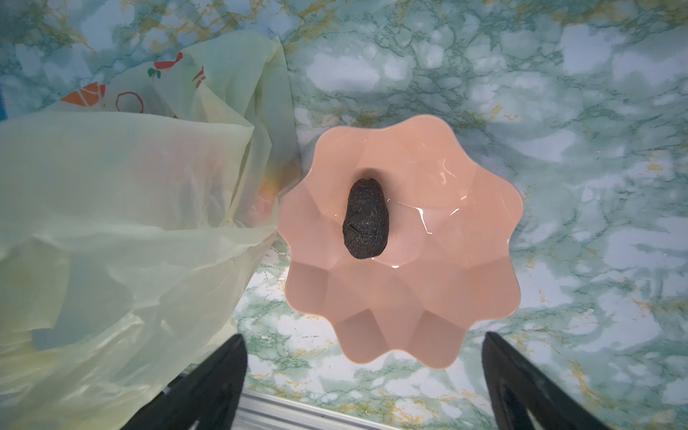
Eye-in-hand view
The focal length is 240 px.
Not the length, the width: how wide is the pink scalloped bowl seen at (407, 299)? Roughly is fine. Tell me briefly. Around 230 mm across.
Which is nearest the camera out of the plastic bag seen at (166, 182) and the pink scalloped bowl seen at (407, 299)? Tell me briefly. The plastic bag.
